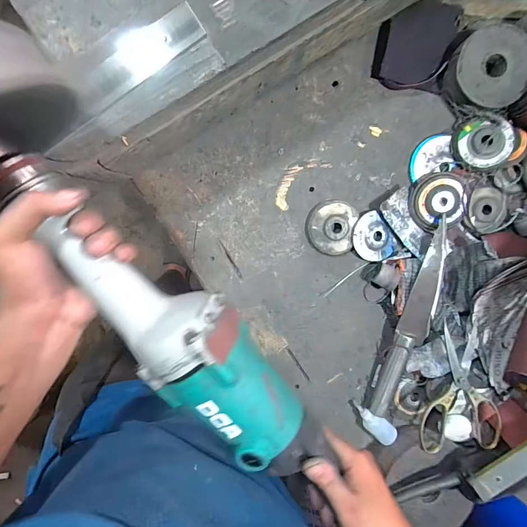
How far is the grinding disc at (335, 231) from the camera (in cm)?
51.6
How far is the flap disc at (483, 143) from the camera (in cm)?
49.6
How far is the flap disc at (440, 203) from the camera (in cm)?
50.9
